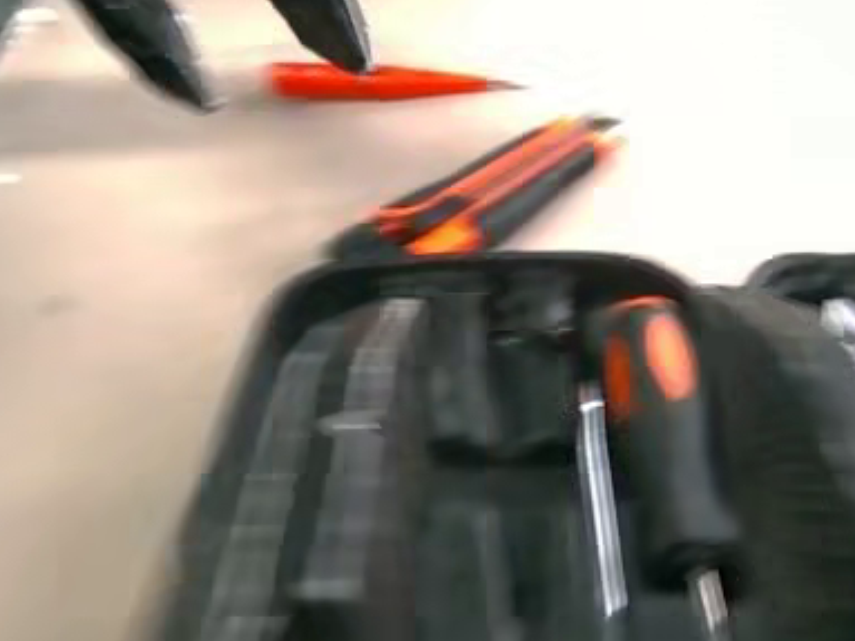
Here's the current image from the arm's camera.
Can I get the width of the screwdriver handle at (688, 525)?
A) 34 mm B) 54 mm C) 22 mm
C
